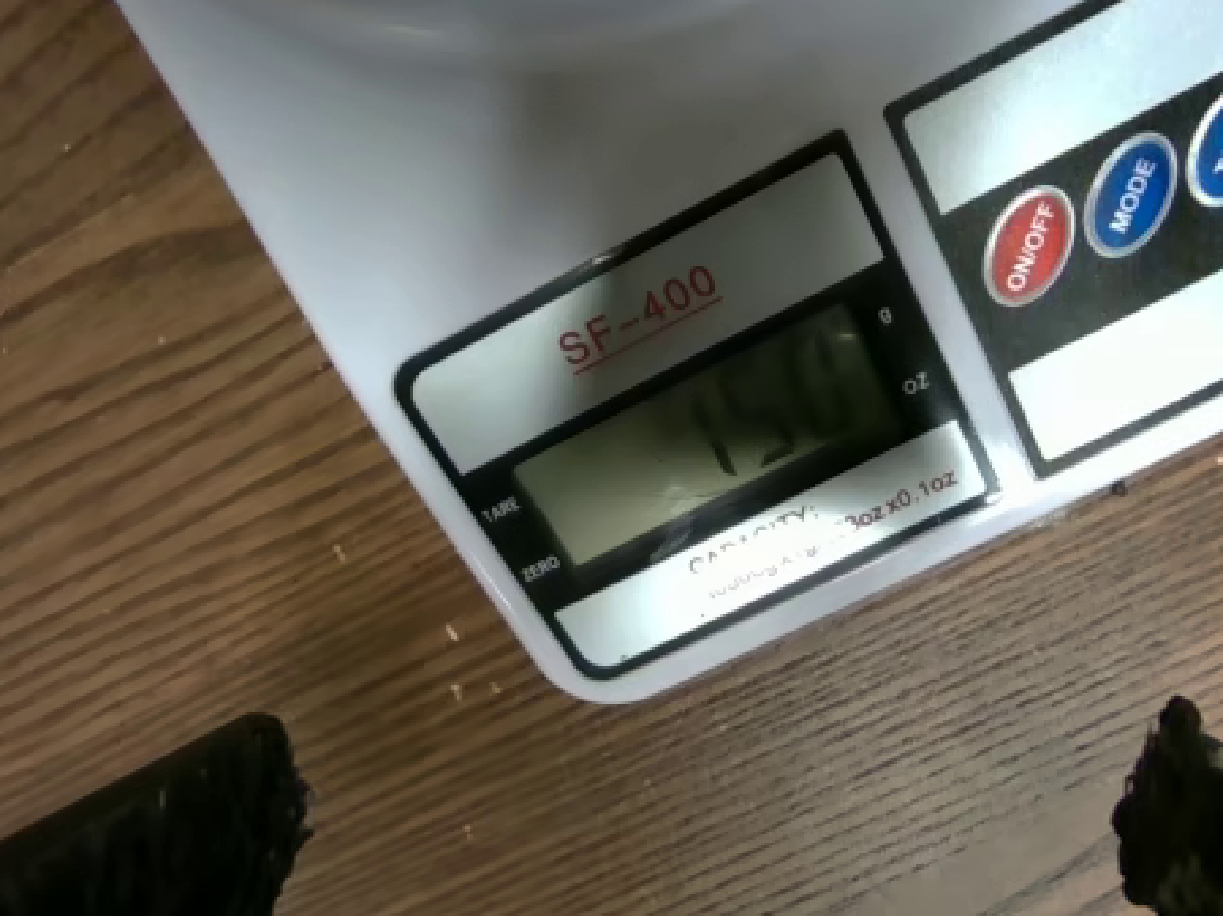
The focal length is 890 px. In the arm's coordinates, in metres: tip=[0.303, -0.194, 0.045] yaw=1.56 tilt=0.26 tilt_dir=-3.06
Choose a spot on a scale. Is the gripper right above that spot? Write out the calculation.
Scale: at (792, 259)
Going straight down, the gripper lands at: (732, 633)
Offset right in the picture ≈ 0.007 m
Offset up in the picture ≈ 0.055 m
Picture right, in the arm's axes = (cos(yaw), sin(yaw)) = (cos(1.56), sin(1.56)) = (0.011, 1.000)
Picture up, in the arm's axes = (-sin(yaw), cos(yaw)) = (-1.000, 0.011)
Move = offset right × picture right + offset up × picture up = 0.007 × (0.011, 1.000) + 0.055 × (-1.000, 0.011) = (-0.055, 0.008) m
Goal = tip + move = (0.303, -0.194) + (-0.055, 0.008) = (0.248, -0.186) m
Length of the move = √((-0.055)² + 0.008²) = 0.056 m
Lined up (within 0.02 m)? 0.056 ≥ 0.02, so no
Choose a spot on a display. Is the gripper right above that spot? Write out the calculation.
Display: at (786, 403)
Going straight down, the gripper lands at: (732, 633)
Offset right in the picture ≈ 0.007 m
Offset up in the picture ≈ 0.036 m
Picture right, in the arm's axes = (cos(yaw), sin(yaw)) = (cos(1.56), sin(1.56)) = (0.011, 1.000)
Picture up, in the arm's axes = (-sin(yaw), cos(yaw)) = (-1.000, 0.011)
Move = offset right × picture right + offset up × picture up = 0.007 × (0.011, 1.000) + 0.036 × (-1.000, 0.011) = (-0.036, 0.007) m
Goal = tip + move = (0.303, -0.194) + (-0.036, 0.007) = (0.267, -0.187) m
Length of the move = √((-0.036)² + 0.007²) = 0.037 m
Lined up (within 0.02 m)? 0.037 ≥ 0.02, so no
